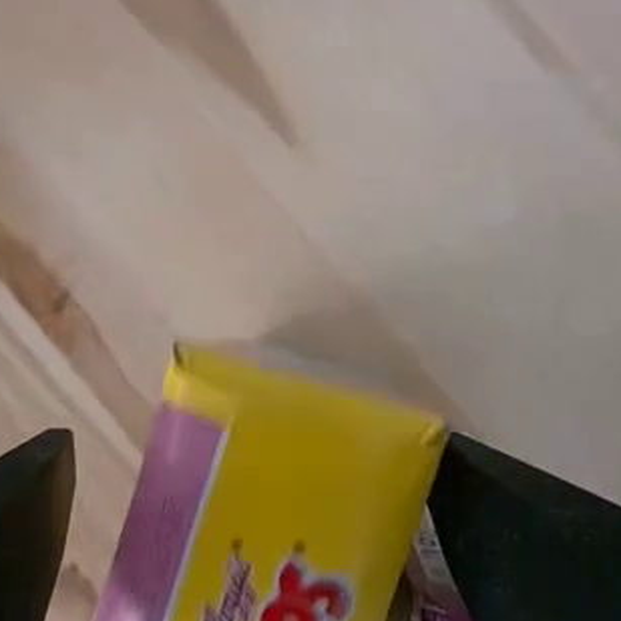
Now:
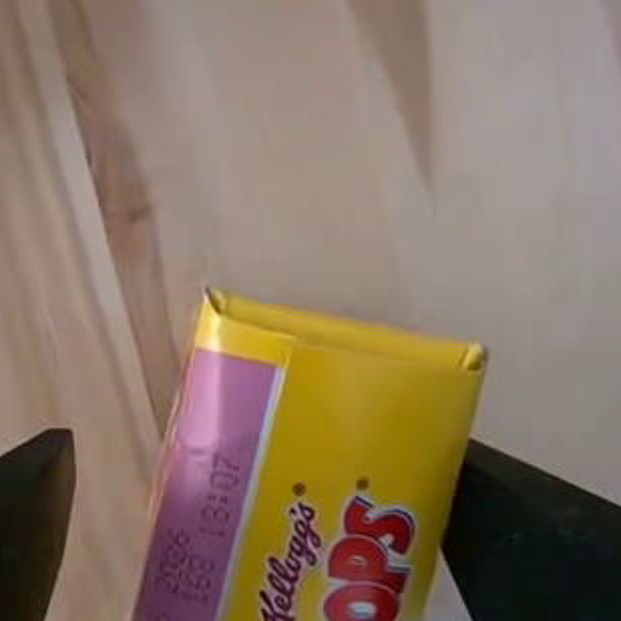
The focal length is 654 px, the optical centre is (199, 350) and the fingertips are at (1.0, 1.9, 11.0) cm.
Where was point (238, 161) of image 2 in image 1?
[121, 216]
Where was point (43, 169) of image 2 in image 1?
out of view
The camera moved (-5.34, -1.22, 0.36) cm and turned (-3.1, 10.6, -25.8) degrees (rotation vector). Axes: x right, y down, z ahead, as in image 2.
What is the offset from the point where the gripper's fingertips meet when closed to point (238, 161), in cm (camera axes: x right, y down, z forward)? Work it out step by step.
Match in image 1: (121, 216)
Lens distortion: small
Corrected for the turn = (121, 216) rotated by (3.1, -10.6, 25.8) degrees = (75, 126)
Parallax in x = 75 - 238 = -163 px
Pixels from centre = 75 - 199 = -124 px
Depth = (focal length * move right - pixels from centre * move ahead) / parallax = (654 * (-5.34) - (-124) * 0.36) / (-163) = (-3492.36 - (-44.64)) / (-163) = -3447.72 / (-163) = 21.2 cm
Right of the camera = (x - centre x) * depth / focal length = (238 - 199) * 21.2 / 654 = 1.3 cm
Down from the camera = (y - centre y) * depth / focal length = (161 - 350) * 21.2 / 654 = -6.1 cm
Offset = (right, down, depth) - fingertips = (1.3, -6.1, 21.2) - (1.0, 1.9, 11.0) = (0.3, -8.0, 10.2) cm
Between the fingers? no
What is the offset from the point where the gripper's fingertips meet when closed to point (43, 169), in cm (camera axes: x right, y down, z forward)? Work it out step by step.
Match in image 1: out of view, so can't triangulate
Depth by eye ≈ 20.8 cm
Right of the camera = (x - centre x) * depth / focal length = (43 - 199) * 20.8 / 654 = -5.0 cm
Down from the camera = (y - centre y) * depth / focal length = (169 - 350) * 20.8 / 654 = -5.8 cm
Offset = (right, down, depth) - fingertips = (-5.0, -5.8, 20.8) - (1.0, 1.9, 11.0) = (-6.0, -7.7, 9.8) cm
Between the fingers? no
